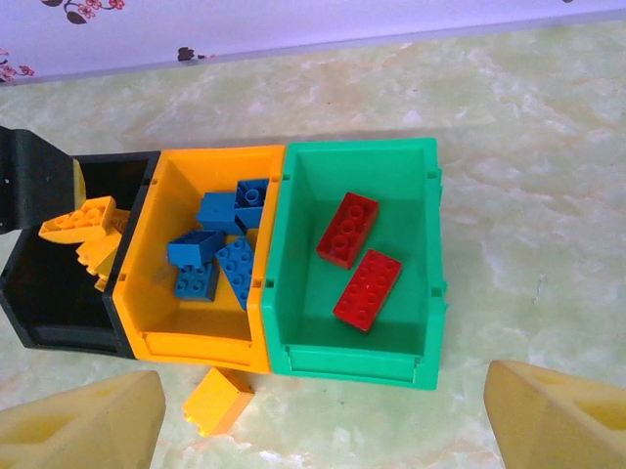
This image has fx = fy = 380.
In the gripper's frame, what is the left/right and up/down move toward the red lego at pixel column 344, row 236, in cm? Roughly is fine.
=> right 2 cm, then down 7 cm
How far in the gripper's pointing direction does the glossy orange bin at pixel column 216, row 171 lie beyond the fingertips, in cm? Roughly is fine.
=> 28 cm
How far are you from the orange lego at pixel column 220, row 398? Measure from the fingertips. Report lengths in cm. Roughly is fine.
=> 23 cm
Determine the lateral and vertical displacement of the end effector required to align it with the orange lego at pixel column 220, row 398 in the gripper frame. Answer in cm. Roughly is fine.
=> left 7 cm, then down 16 cm
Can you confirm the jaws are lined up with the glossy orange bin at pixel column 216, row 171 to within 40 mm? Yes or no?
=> no
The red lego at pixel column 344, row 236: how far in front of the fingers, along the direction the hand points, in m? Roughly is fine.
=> 0.23 m
